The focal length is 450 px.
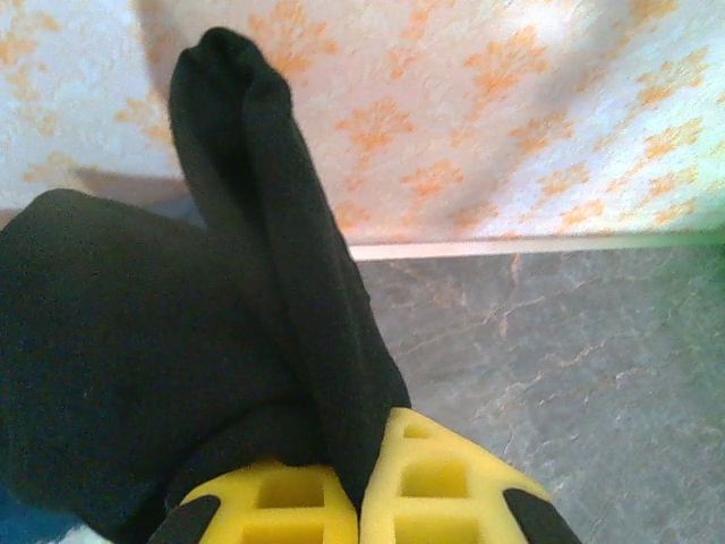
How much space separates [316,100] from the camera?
0.949 ft

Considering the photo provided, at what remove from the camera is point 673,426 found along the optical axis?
0.465 metres

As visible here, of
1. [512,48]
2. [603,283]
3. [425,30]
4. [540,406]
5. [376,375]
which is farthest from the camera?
[603,283]

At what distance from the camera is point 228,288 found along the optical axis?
0.080m

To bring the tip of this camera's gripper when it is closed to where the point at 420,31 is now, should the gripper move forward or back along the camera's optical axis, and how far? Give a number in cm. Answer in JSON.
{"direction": "forward", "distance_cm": 16.1}

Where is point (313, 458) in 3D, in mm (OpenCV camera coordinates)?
(-7, 30, 73)

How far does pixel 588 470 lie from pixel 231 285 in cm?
46.1

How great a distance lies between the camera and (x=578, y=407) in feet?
1.467

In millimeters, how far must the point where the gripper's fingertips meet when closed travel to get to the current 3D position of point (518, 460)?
376

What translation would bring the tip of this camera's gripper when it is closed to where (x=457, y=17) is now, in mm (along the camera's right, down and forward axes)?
(55, -179, 156)

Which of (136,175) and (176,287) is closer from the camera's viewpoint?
(176,287)

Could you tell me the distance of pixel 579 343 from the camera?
0.479m

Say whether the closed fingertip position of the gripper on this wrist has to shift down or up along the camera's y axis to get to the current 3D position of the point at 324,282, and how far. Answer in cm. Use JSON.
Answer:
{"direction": "up", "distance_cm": 3.3}

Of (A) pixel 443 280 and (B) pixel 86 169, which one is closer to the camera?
(B) pixel 86 169

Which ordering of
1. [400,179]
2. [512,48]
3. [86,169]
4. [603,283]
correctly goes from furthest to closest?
[603,283], [400,179], [86,169], [512,48]

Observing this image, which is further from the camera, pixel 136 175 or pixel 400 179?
pixel 400 179

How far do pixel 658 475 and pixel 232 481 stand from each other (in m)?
0.516

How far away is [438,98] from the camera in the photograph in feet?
1.002

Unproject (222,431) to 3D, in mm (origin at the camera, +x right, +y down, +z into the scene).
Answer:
(-23, 27, 74)

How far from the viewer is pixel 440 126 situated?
0.333 metres

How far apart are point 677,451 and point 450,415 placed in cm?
25.2

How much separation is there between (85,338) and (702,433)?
0.592 m

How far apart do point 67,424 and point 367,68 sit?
25.2 cm

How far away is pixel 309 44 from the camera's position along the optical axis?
0.821 ft

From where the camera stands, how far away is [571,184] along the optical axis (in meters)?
0.444

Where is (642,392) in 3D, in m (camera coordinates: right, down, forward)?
(0.306, 0.128, 0.472)

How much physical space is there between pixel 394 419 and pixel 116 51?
0.817 ft
